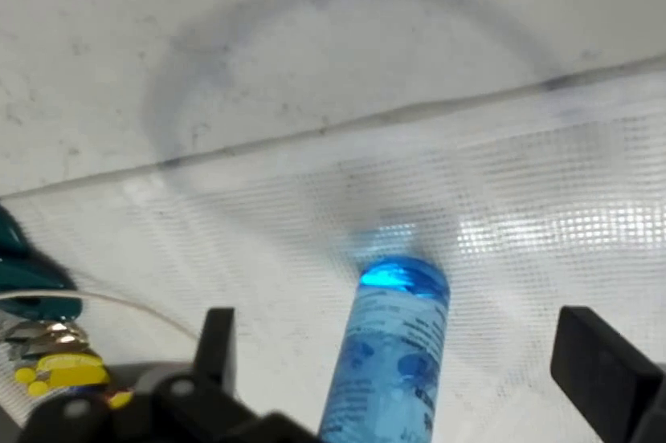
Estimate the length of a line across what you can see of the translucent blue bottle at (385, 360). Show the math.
Actual size ~ 3.0 cm
Endpoints: (340, 354), (439, 368)
Apparent size = sqrt((439 - 340)**2 + (368 - 354)**2) = 100 px
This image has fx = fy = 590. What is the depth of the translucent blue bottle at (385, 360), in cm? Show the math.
Depth = focal length * actual size / apparent size = 590 * 3.0 / 100 = 17.7 cm
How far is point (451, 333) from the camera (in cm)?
21.5
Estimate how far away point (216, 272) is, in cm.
23.1
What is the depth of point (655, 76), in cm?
13.3
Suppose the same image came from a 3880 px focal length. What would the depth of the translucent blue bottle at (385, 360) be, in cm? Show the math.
Depth = focal length * actual size / apparent size = 3880 * 3.0 / 100 = 116.4 cm
